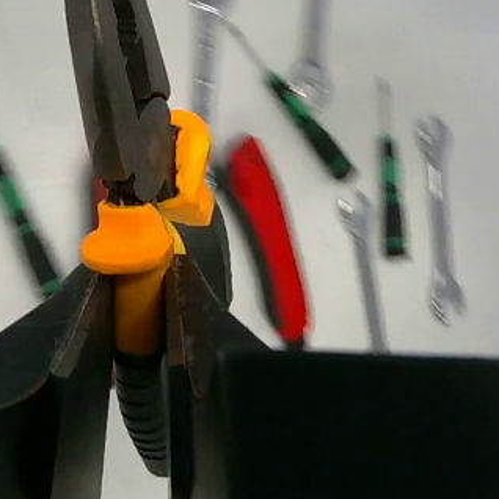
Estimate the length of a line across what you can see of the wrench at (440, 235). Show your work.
Real span ≈ 17.5 cm
Edge pixels: (430, 116), (449, 324)
Span in the image = sqrt((449 - 430)^2 + (324 - 116)^2) = 209 px
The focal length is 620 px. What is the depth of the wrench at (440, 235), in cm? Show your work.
Depth = focal length * real span / span in the image = 620 * 17.5 / 209 = 51.9 cm
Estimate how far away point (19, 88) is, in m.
0.353
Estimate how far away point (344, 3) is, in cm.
47.9
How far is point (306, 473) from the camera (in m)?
0.031
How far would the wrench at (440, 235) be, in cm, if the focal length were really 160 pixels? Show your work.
Depth = focal length * real span / span in the image = 160 * 17.5 / 209 = 13.4 cm
